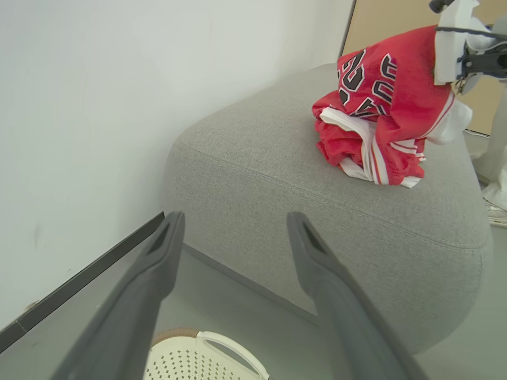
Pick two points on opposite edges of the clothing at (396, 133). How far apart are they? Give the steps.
Actual size ≈ 18.9 cm
Endpoints: (360, 51), (417, 181)
Apparent size = sqrt((417 - 360)^2 + (181 - 51)^2) = 142 px
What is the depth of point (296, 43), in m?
0.979
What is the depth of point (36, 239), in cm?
42.5
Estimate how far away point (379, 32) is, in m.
1.144
